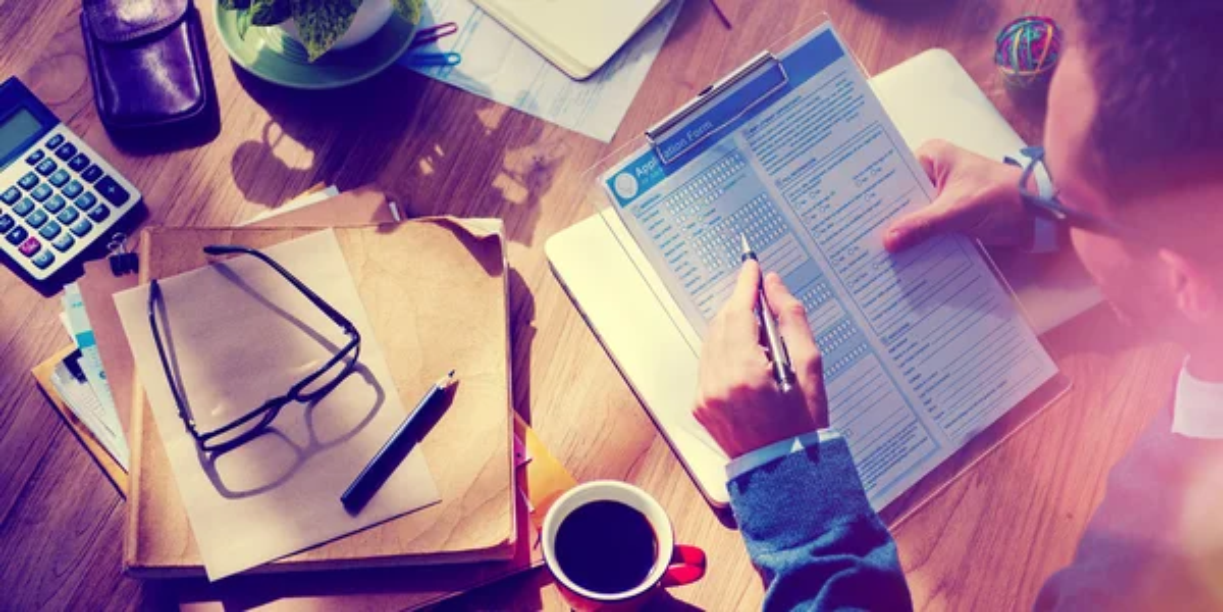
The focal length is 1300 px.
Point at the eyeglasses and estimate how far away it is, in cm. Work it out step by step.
Pixel: (274, 404)
Edges: (174, 400), (355, 327)
Size in the image = sqrt((355 - 174)^2 + (400 - 327)^2) = 195 px
Actual size: about 13.1 cm
Depth = focal length * actual size / size in the image = 1300 * 13.1 / 195 = 87.3 cm
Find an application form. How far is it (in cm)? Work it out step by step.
Pixel: (836, 258)
Edges: (702, 111), (987, 425)
Size in the image = sqrt((987 - 702)^2 + (425 - 111)^2) = 424 px
Actual size: about 30.1 cm
Depth = focal length * actual size / size in the image = 1300 * 30.1 / 424 = 92.3 cm
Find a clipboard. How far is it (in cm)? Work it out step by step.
Pixel: (665, 307)
Edges: (616, 151), (914, 506)
Size in the image = sqrt((914 - 616)^2 + (506 - 151)^2) = 463 px
Actual size: about 32.8 cm
Depth = focal length * actual size / size in the image = 1300 * 32.8 / 463 = 92.1 cm
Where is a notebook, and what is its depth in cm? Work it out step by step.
Pixel: (653, 323)
Edges: (608, 347), (1020, 143)
Size in the image = sqrt((1020 - 608)^2 + (347 - 143)^2) = 460 px
Actual size: about 33.2 cm
Depth = focal length * actual size / size in the image = 1300 * 33.2 / 460 = 93.8 cm
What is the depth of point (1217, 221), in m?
0.80
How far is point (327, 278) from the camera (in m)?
0.90
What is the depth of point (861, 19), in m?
1.03
